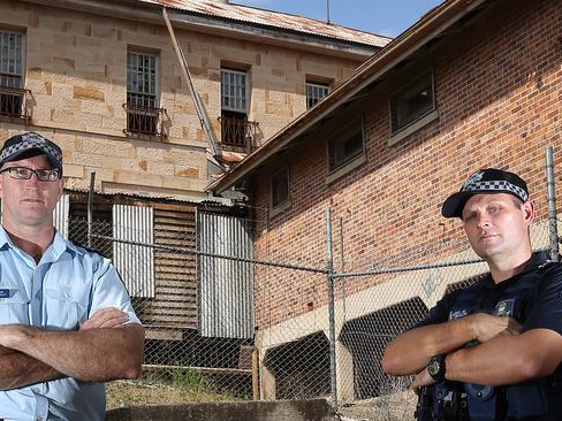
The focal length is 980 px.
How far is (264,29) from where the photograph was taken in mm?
20467

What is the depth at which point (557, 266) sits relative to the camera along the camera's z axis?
3.56 metres

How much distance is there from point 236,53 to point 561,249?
11118 mm

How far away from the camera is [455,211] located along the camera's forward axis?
3918 millimetres

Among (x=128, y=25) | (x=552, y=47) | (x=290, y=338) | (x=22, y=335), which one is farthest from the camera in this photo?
(x=128, y=25)

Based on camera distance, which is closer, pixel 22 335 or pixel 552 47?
pixel 22 335

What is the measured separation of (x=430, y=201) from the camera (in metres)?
13.6

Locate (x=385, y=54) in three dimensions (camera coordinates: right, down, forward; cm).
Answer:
(142, -213, 1342)

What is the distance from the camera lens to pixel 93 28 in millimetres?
19510

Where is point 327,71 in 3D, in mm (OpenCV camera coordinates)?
(1026, -3054, 21600)

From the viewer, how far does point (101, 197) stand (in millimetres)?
17716

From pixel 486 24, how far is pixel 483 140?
156cm

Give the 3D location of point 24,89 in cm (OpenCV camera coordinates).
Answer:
(-488, -232, 1867)

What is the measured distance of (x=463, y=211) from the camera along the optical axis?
12.7 ft

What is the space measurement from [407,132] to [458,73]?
1.35m

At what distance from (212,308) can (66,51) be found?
5855 mm

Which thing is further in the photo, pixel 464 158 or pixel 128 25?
pixel 128 25

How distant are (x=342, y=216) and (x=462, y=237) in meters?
3.40

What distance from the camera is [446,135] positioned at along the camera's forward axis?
531 inches

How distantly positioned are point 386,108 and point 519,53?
10.0ft

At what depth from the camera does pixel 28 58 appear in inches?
739

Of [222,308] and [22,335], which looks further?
[222,308]

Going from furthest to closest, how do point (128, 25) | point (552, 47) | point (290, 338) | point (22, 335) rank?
1. point (128, 25)
2. point (290, 338)
3. point (552, 47)
4. point (22, 335)
